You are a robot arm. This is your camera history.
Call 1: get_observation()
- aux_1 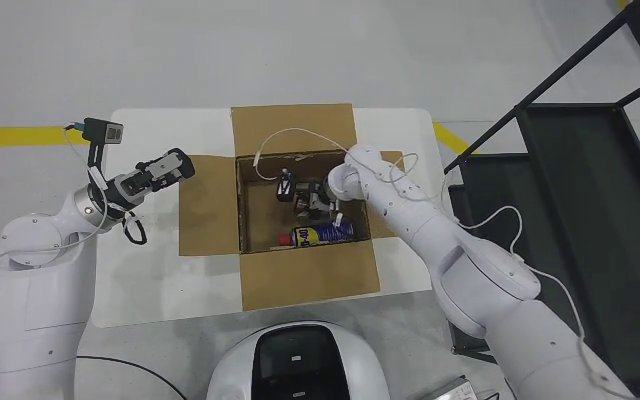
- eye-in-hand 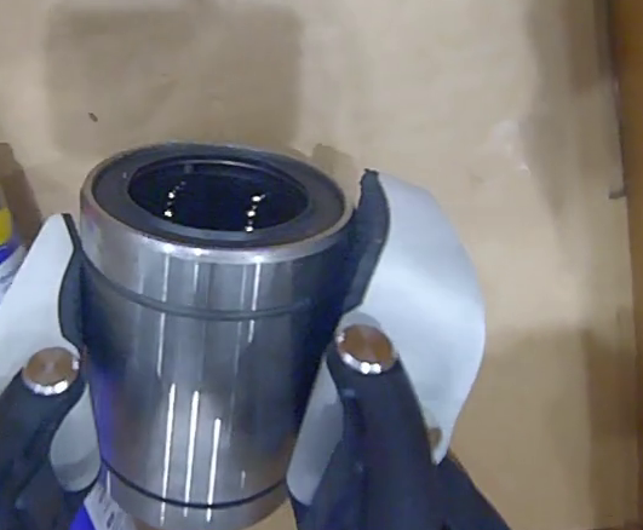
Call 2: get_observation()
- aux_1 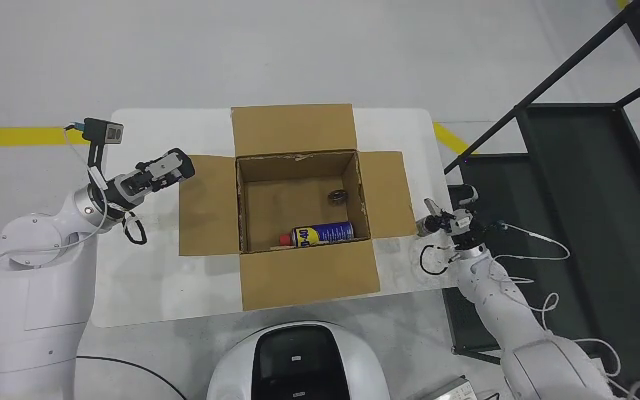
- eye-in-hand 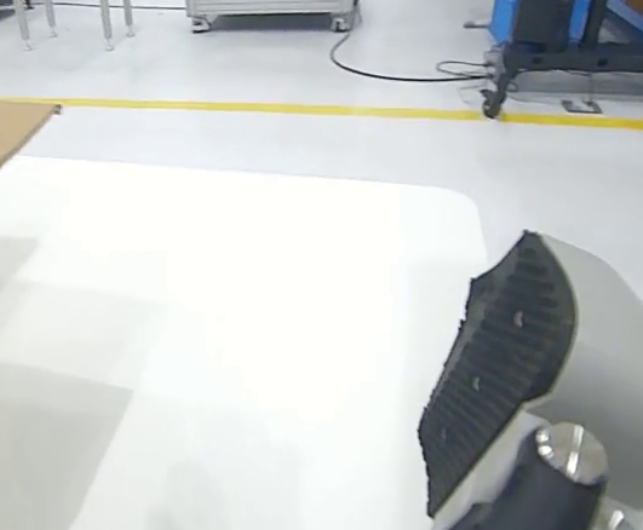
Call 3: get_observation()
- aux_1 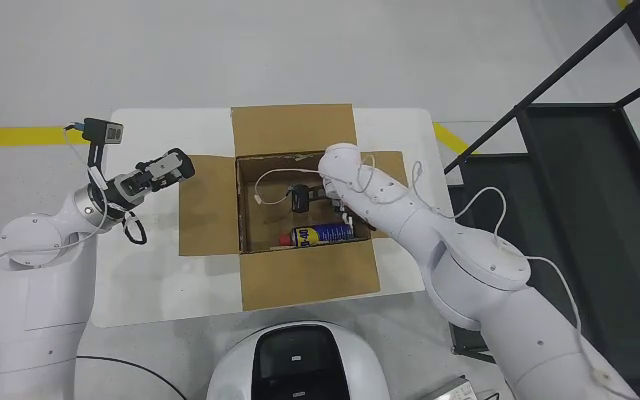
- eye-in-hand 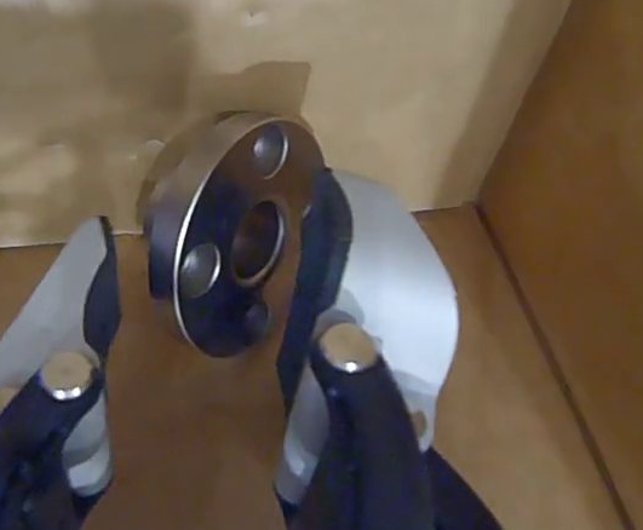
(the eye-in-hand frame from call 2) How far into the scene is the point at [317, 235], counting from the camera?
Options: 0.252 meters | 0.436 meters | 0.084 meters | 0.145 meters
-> 0.436 meters
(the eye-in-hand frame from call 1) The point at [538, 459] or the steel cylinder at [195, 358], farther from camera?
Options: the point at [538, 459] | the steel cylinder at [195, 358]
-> the point at [538, 459]
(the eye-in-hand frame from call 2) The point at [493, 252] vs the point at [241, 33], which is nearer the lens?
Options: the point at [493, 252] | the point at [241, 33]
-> the point at [493, 252]
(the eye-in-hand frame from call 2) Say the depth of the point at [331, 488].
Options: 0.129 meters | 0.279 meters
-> 0.279 meters
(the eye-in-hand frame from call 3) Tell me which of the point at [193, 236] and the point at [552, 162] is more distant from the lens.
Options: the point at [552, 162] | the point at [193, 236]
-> the point at [552, 162]
